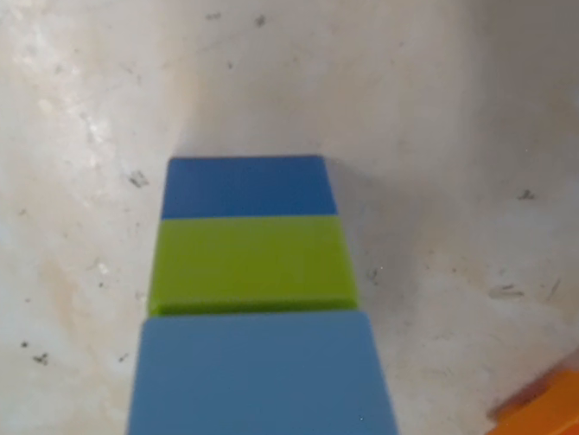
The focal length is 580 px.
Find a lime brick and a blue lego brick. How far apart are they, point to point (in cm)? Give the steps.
Lime brick: at (226, 263), depth ≈ 8.9 cm
Blue lego brick: at (215, 187), depth ≈ 10.6 cm
Offset across the image ≈ 1.0 cm
Depth offset = 10.6 - 8.9 = 1.7 cm
Total distance = √(offset across the image² + depth offset²) = √(1.0² + 1.7²) = 2.0 cm
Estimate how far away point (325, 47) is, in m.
0.106
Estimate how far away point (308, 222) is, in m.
0.097
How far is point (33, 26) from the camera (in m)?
0.101
